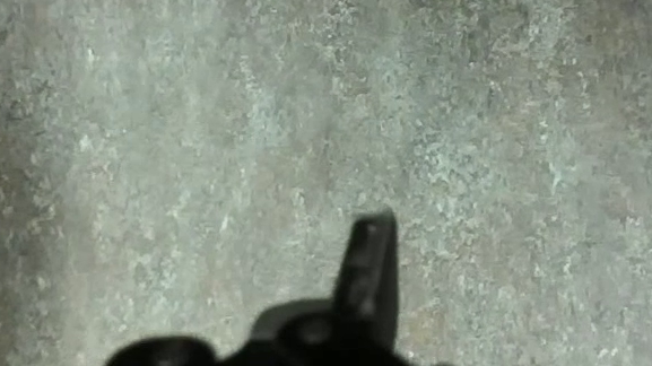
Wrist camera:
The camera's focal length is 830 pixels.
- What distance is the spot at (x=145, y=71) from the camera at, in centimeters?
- Roughly 108.9 centimeters.
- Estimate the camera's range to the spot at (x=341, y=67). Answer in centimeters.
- Roughly 97.9 centimeters.
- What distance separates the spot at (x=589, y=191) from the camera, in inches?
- Roughly 34.2 inches.
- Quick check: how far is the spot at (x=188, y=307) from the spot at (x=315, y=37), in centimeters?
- Roughly 37.9 centimeters.
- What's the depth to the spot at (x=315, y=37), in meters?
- Roughly 0.989 meters.
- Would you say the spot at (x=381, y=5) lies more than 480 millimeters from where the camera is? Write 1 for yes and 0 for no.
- 1
